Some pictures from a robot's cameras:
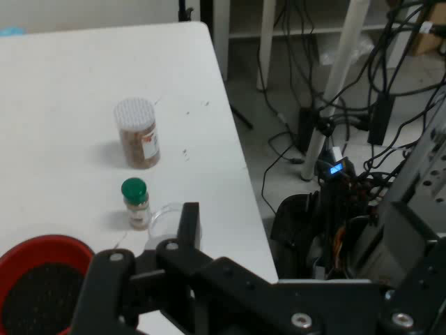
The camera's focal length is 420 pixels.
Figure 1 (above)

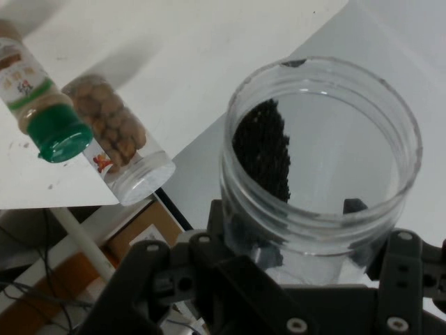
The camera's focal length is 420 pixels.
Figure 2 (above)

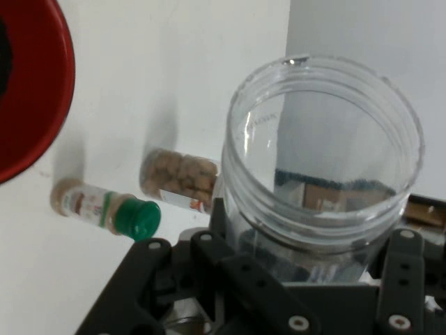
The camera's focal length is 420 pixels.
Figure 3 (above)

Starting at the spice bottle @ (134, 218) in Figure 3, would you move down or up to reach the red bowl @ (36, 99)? up
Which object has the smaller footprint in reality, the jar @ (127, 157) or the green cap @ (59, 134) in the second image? the green cap
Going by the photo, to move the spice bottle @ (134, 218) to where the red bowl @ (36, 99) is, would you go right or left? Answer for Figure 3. left
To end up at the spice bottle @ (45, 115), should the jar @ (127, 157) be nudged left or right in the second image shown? left
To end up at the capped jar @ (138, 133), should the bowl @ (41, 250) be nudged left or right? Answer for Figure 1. right
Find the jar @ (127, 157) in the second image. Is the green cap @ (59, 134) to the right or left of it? left
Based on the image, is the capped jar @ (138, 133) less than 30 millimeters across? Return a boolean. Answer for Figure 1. false
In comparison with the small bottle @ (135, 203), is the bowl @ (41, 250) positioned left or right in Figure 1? left
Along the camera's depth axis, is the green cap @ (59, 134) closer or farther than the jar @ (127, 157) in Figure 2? closer
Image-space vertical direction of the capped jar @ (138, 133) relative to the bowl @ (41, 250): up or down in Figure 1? up
